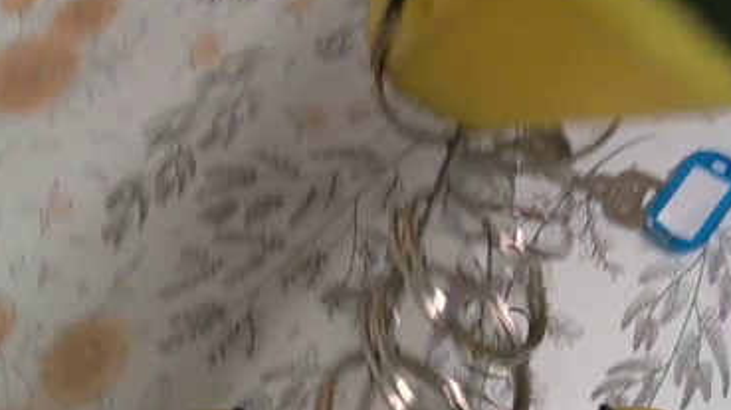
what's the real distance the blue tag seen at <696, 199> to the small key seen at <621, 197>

2.6 centimetres.

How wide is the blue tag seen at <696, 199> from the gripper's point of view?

2.3 centimetres.

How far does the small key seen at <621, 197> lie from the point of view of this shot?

27.4 centimetres.

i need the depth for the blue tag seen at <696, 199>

27.1 centimetres.

